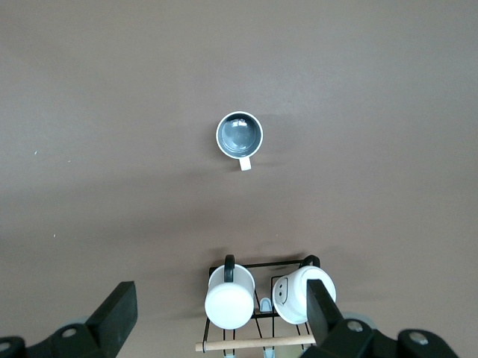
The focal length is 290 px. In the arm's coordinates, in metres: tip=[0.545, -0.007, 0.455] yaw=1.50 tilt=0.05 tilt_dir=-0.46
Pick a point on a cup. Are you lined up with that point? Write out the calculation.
Cup: pixel (240, 134)
Going straight down, the gripper lands at: (237, 174)
Gap right in the image ≈ 0.006 m
Gap up in the image ≈ 0.084 m
Image right, in the arm's axes = (cos(yaw), sin(yaw)) = (cos(1.50), sin(1.50)) = (0.071, 0.997)
Image up, in the arm's axes = (-sin(yaw), cos(yaw)) = (-0.997, 0.071)
Move = gap right × image right + gap up × image up = 0.006 × (0.071, 0.997) + 0.084 × (-0.997, 0.071) = (-0.083, 0.012) m
Goal = tip + move = (0.545, -0.007) + (-0.083, 0.012) = (0.462, 0.005) m
Length of the move = √((-0.083)² + 0.012²) = 0.084 m
Lined up (within 0.02 m)? 0.084 ≥ 0.02, so no
